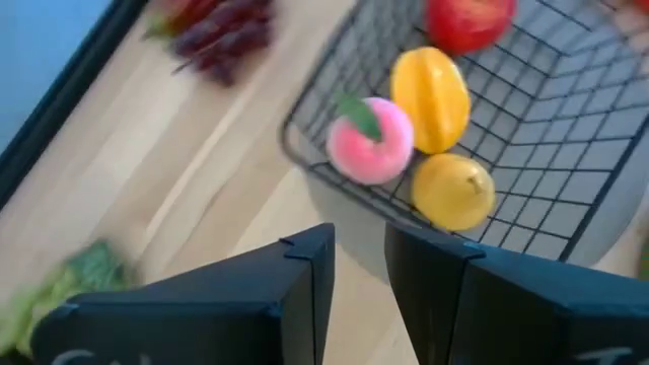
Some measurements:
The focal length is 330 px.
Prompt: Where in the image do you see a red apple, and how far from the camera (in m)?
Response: (466, 20), 0.295 m

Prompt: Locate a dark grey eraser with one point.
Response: I'd need a view that shows the dark grey eraser, and this one doesn't.

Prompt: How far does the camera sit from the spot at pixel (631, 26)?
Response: Estimated at 0.359 m.

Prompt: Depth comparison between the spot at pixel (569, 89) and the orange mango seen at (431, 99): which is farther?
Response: It would be the spot at pixel (569, 89).

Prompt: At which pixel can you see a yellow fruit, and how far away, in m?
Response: (452, 191), 0.289 m

